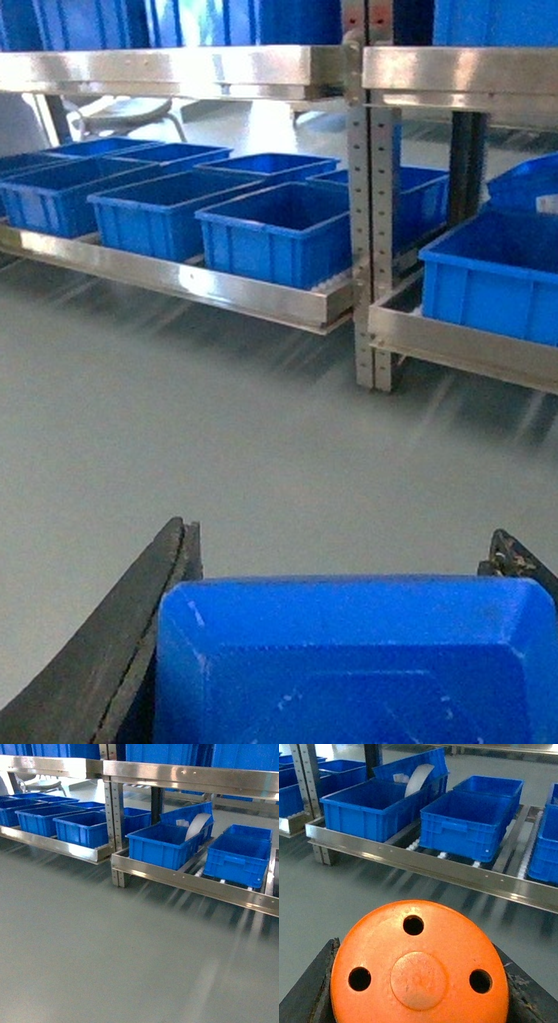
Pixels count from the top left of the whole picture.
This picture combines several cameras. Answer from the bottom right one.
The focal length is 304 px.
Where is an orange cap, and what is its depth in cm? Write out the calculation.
Position in the image: (419, 974)
Endpoints: (333, 969), (503, 969)
Span in the image = 503 − 333 = 170 px
Actual span ≈ 4.2 cm
Depth = focal length × actual span / span in the image = 304 × 4.2 / 170 = 7.5 cm
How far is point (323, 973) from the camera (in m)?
0.076
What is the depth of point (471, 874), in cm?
118.6
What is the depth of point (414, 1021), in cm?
6.5
